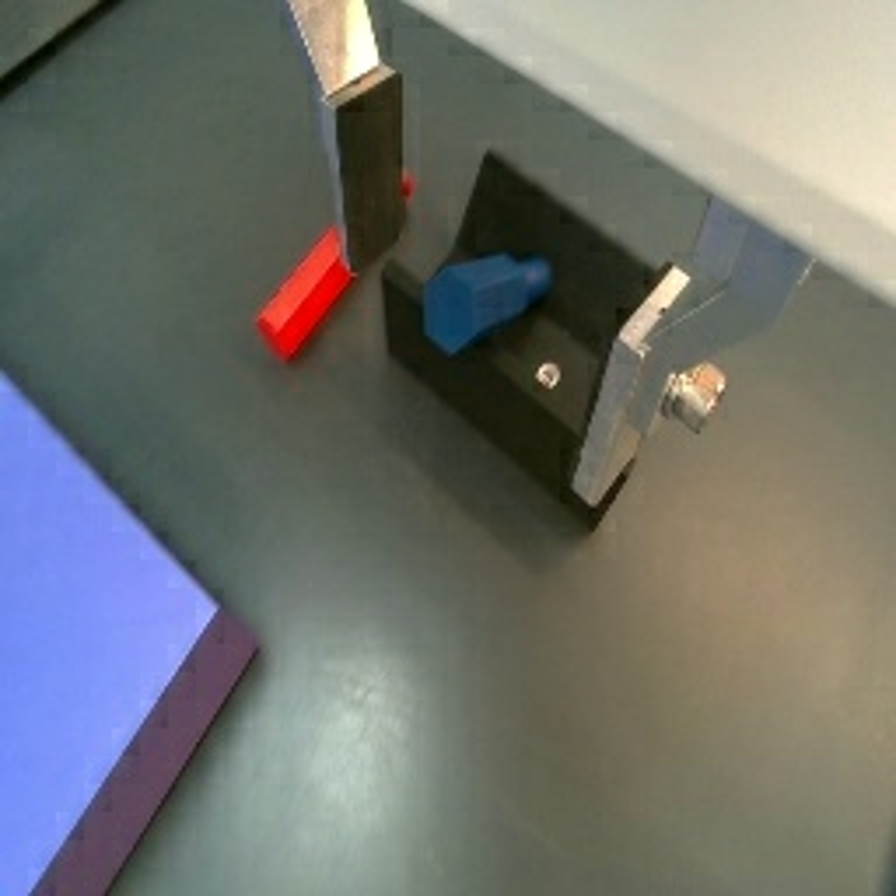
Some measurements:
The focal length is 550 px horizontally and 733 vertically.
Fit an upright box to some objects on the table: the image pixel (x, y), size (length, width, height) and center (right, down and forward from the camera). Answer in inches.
1. red plastic peg: [320, 278], [2.1, 0.8, 0.8], [-2.7, -2.1, 10.7] in

